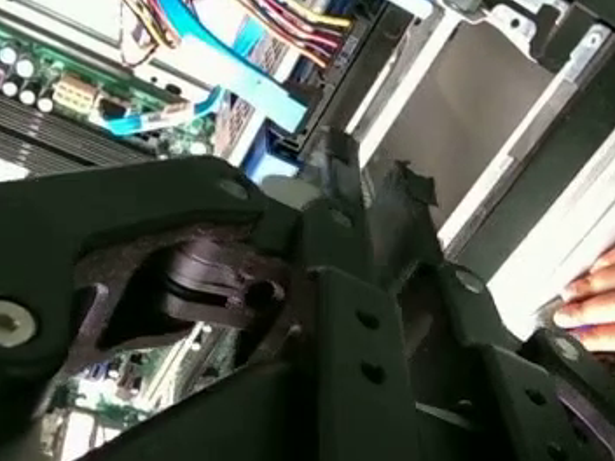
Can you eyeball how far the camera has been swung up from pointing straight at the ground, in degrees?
33
